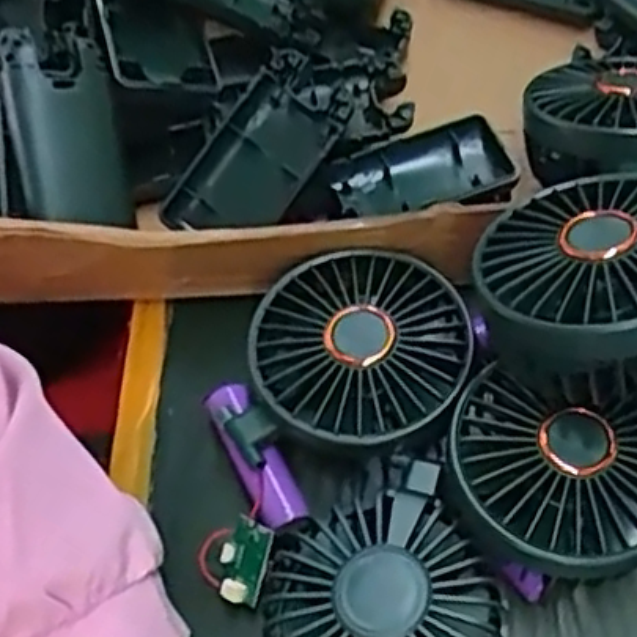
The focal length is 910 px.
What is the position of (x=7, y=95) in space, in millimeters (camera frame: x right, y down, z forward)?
(-123, -89, 418)

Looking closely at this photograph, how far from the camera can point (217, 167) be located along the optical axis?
42.1 centimetres

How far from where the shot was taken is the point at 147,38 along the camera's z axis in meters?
0.45

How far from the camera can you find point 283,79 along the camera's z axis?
0.42 m

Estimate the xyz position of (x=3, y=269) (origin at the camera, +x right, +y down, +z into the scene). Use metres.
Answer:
(-0.127, -0.018, 0.415)

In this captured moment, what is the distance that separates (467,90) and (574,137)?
0.16 m

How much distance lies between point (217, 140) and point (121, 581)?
199 mm

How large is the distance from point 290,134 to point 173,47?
7.1 centimetres

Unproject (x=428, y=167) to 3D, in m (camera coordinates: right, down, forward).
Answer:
(0.053, -0.069, 0.431)

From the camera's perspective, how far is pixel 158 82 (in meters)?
0.43

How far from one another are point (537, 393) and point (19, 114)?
245 mm

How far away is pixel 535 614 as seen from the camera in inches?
13.10

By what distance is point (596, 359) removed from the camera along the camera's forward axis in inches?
10.85

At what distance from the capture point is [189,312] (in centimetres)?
43.0

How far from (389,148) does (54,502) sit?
0.22m

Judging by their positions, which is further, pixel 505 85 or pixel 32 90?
pixel 505 85

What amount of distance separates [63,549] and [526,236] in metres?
0.18

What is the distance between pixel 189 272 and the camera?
409 millimetres

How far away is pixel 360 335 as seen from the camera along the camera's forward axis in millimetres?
361
